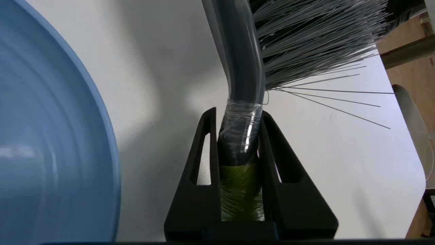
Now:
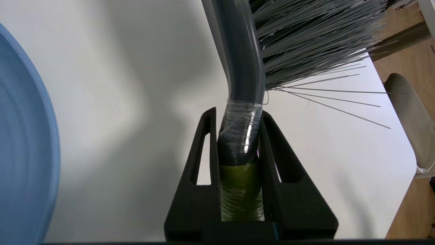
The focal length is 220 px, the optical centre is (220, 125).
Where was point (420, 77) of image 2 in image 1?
[418, 88]
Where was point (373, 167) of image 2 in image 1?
[385, 182]
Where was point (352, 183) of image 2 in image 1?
[366, 197]
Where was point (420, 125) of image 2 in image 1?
[418, 137]
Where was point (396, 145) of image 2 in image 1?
[406, 160]
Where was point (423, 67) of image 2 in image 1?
[422, 79]
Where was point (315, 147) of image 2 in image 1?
[333, 161]
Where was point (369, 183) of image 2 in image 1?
[381, 198]
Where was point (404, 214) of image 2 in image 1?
hidden
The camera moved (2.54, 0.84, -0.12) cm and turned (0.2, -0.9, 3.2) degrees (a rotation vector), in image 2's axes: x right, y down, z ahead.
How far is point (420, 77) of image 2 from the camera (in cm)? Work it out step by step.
In image 1: (418, 88)
Lens distortion: small
With the camera's turn undone = (418, 88) rotated by (-0.2, 0.9, -3.2) degrees = (422, 77)
Parallax in x = 422 - 420 = 2 px, too small to triangulate
Depth by eye ≈ 221.1 cm
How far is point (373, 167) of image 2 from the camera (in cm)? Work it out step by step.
In image 1: (385, 182)
Lens distortion: small
With the camera's turn undone = (385, 182) rotated by (-0.2, 0.9, -3.2) degrees = (394, 174)
Parallax in x = 394 - 373 = 21 px
Pixels from centre = 394 - 220 = 174 px
Depth = (focal length × move right - pixels from centre × move ahead) / parallax = (220 × 2.54 - 174 × (-0.12)) / 21 = (558.8 - (-20.88)) / 21 = 579.68 / 21 = 27.6 cm
